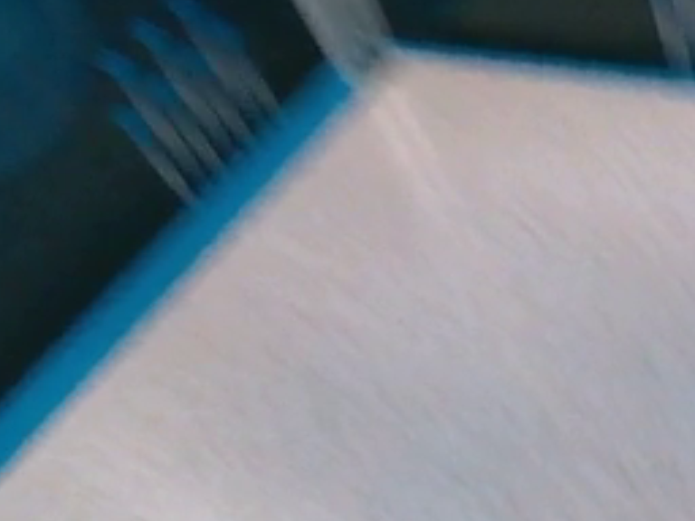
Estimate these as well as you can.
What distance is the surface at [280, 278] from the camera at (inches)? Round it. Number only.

30

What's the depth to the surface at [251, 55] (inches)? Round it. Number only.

36

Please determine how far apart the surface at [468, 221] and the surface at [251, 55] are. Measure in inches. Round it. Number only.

12

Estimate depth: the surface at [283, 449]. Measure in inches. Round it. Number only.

26

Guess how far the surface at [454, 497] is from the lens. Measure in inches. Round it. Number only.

22

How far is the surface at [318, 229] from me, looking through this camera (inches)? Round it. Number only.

31

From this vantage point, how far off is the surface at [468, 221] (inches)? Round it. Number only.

29

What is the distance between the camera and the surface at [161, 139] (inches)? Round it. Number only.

35

